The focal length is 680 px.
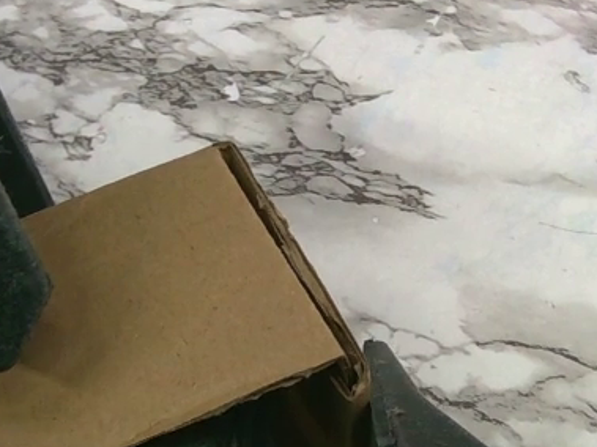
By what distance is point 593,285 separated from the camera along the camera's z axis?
20.1 centimetres

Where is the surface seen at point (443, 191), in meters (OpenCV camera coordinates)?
(0.048, -0.011, 0.226)

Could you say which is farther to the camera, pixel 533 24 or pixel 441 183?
pixel 533 24

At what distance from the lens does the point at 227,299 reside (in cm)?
10.2

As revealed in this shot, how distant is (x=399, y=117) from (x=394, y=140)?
0.011m

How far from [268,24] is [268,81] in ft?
0.107

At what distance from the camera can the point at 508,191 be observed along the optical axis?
224mm

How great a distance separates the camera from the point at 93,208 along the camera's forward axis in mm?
116

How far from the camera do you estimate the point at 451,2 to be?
0.281 m

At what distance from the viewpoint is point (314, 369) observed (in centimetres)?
9.5

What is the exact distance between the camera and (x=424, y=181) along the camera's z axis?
0.751 ft

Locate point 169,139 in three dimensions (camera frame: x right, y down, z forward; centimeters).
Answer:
(-4.5, -2.9, 24.9)

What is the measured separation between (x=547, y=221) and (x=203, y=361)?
0.153 metres

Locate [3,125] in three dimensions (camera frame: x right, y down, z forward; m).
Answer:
(-0.054, -0.018, 0.131)

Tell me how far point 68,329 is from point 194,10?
21.5 centimetres

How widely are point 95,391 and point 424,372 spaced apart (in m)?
0.115

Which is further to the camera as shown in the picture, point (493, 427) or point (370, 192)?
point (370, 192)

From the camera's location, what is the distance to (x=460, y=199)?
0.733ft

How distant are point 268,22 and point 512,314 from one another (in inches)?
6.10

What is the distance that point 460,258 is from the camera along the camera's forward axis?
21.0 cm

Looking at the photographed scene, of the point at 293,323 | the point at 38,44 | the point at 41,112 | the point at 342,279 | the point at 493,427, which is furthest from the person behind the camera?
the point at 38,44

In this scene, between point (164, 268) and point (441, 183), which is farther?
point (441, 183)

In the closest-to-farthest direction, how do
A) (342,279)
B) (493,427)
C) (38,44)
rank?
(493,427)
(342,279)
(38,44)
